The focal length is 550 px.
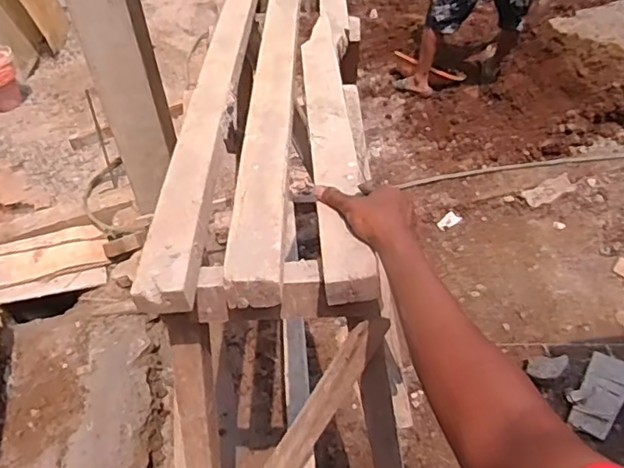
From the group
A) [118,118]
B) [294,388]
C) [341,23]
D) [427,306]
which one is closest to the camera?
[427,306]

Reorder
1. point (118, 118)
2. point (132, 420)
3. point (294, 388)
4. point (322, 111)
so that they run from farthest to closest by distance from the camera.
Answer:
1. point (132, 420)
2. point (118, 118)
3. point (294, 388)
4. point (322, 111)

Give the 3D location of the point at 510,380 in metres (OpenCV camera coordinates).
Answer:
(0.169, 0.125, 0.475)

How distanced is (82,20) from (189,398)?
1.10 m

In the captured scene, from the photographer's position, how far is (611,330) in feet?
6.00

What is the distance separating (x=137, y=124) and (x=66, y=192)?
1.18 meters

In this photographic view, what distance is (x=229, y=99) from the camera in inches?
38.37

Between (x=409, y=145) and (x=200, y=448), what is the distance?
2045 mm

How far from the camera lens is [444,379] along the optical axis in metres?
0.50

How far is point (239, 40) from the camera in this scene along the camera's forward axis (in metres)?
1.15

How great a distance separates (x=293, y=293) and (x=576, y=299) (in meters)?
1.53

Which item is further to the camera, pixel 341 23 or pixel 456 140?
pixel 456 140

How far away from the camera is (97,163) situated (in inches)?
108.91

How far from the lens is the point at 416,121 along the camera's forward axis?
9.386 feet

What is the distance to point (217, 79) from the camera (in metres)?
1.03

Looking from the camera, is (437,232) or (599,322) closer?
(599,322)

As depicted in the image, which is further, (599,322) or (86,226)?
(86,226)

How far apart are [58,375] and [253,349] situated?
2.302 feet

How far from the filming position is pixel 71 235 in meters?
2.43

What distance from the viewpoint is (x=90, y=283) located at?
7.607ft

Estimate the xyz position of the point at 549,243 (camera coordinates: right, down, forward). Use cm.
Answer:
(91.6, 3.8, 215.0)

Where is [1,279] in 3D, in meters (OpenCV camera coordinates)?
(-1.258, 0.185, 2.225)

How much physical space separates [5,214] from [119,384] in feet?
3.71
